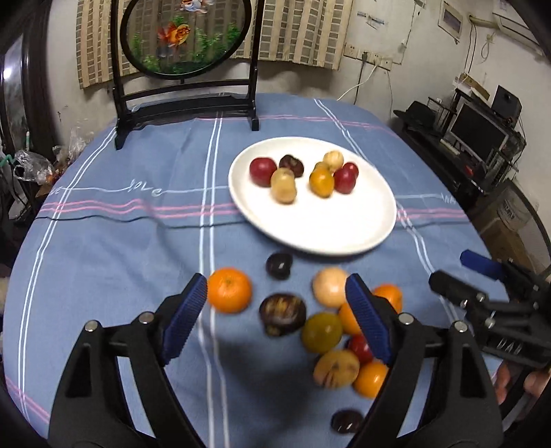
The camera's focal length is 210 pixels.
> For this image, is the camera closer to pixel (305,340) or not, when compared with pixel (324,125)? Write 1 for yes and 0 for no.
1
> Please report the distance between the lens and pixel (244,118). Report lengths in mm.
About 512 mm
> Tell me the distance from the camera to pixel (294,175). Report lengths in mm.
About 337 mm
> What is the distance between pixel (209,62) and pixel (294,175), measured point to point? Report lengths in mm.
About 346 mm
> Distance of pixel (371,123) from camera < 800 mm? Write 1 for yes and 0 for no.
1
